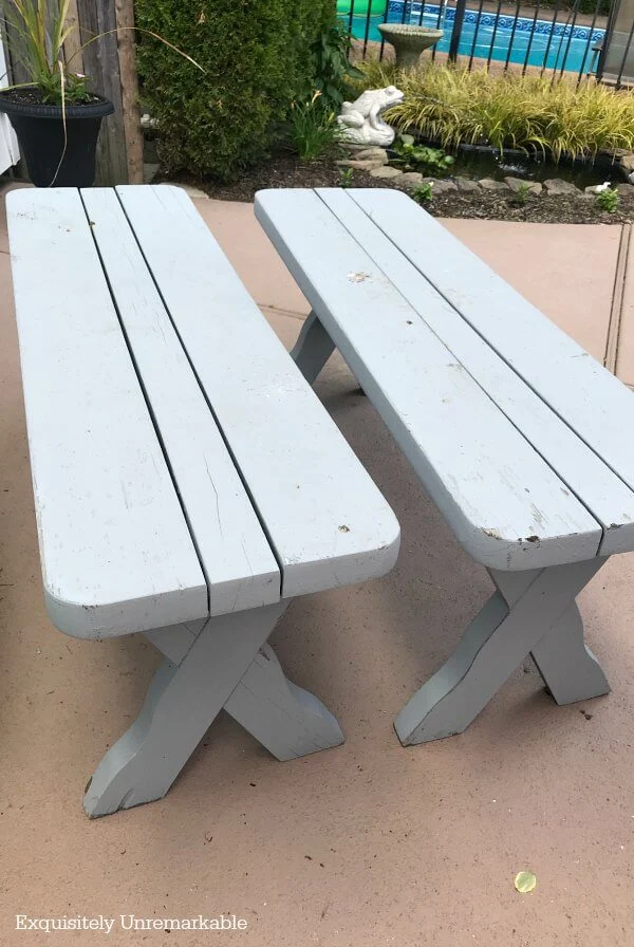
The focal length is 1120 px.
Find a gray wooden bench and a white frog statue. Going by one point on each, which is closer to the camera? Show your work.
Gray wooden bench: pixel (176, 474), depth ~ 138.8 cm
White frog statue: pixel (369, 117), depth ~ 466.1 cm
Depths: 138.8 < 466.1
Answer: gray wooden bench
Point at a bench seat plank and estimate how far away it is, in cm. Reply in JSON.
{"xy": [92, 440], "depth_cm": 142.3}
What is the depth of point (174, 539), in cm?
130.0
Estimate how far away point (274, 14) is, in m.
3.393
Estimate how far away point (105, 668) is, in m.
1.754
